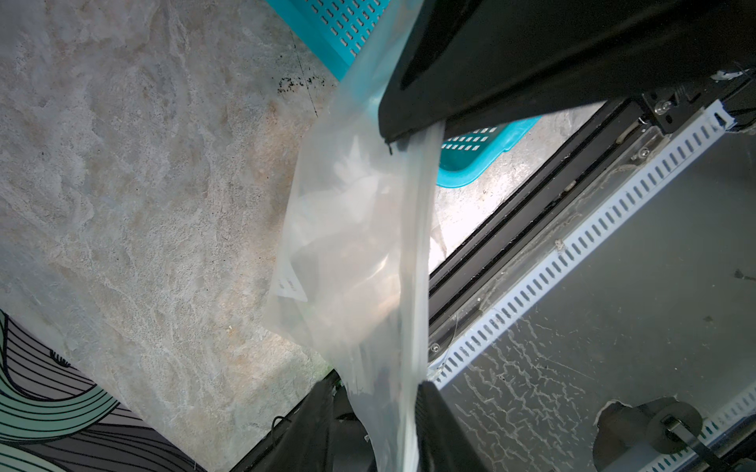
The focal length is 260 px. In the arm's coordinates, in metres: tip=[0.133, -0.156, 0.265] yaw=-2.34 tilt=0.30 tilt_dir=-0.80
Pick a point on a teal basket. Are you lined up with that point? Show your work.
Teal basket: at (334, 25)
Where the gripper would land: (371, 245)
Offset right in the image ~ -0.041 m
Offset up in the image ~ 0.243 m
Image right, in the arm's axes = (cos(yaw), sin(yaw)) = (cos(-2.34), sin(-2.34)) = (-0.696, -0.718)
Image up, in the arm's axes = (-sin(yaw), cos(yaw)) = (0.718, -0.696)
Move = offset right * image right + offset up * image up = -0.041 * (-0.696, -0.718) + 0.243 * (0.718, -0.696) = (0.203, -0.140) m
Goal = tip + move = (0.133, -0.156) + (0.203, -0.140) = (0.336, -0.296) m
Distance to move = sqrt(0.203**2 + (-0.140)**2) = 0.247 m
Lined up (within 0.02 m)? 0.247 >= 0.02, so no
